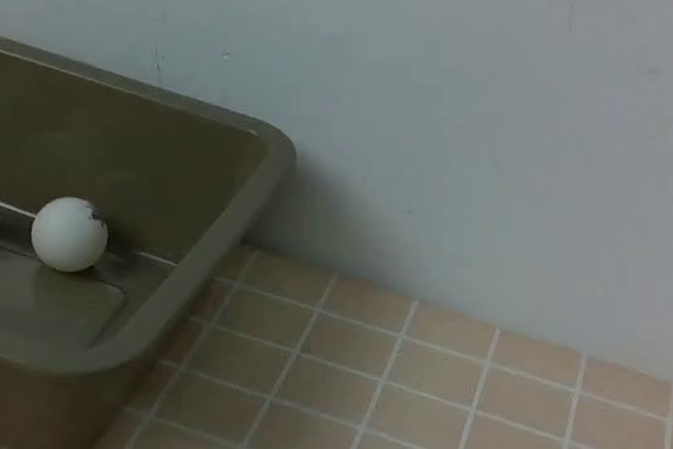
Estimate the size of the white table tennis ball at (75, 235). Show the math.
Physical span: about 4.0 cm
Edge pixels: (32, 235), (107, 235)
Span in pixels = 107 - 32 = 75 px
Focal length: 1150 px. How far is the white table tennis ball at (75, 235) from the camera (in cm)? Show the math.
Distance = focal length * physical span / span in pixels = 1150 * 4.0 / 75 = 61.3 cm
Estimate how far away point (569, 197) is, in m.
0.599
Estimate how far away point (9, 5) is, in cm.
66.4
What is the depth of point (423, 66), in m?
0.590
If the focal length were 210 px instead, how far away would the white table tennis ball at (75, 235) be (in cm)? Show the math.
Distance = focal length * physical span / span in pixels = 210 * 4.0 / 75 = 11.2 cm
